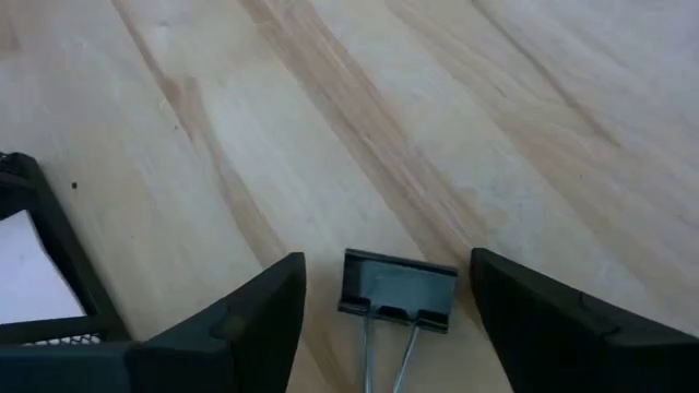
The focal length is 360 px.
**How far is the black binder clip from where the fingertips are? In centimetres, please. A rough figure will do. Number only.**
1

